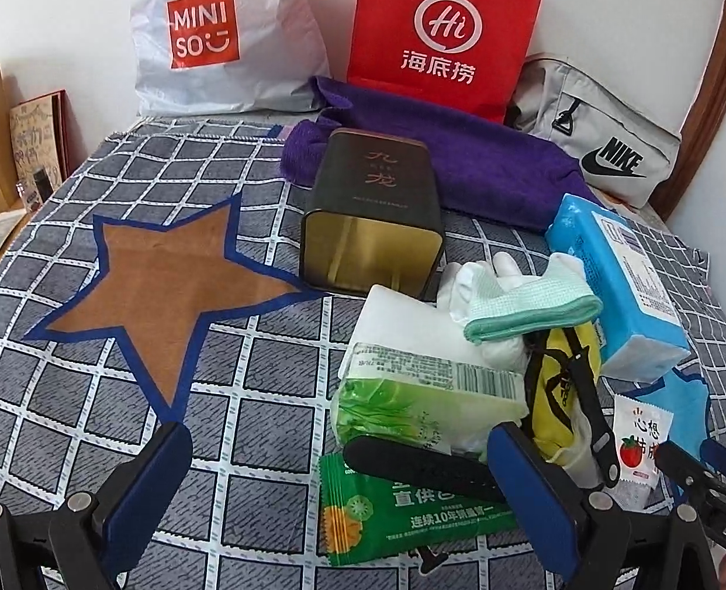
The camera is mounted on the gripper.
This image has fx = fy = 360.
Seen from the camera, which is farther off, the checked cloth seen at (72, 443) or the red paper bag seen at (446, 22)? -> red paper bag
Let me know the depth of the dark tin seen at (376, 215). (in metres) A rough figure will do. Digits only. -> 0.19
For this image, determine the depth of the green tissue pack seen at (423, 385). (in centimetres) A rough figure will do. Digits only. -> 13
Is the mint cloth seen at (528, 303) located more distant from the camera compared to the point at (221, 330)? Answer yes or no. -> no
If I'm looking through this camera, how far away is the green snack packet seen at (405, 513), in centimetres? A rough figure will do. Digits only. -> 14
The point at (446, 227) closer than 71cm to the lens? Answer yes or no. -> yes
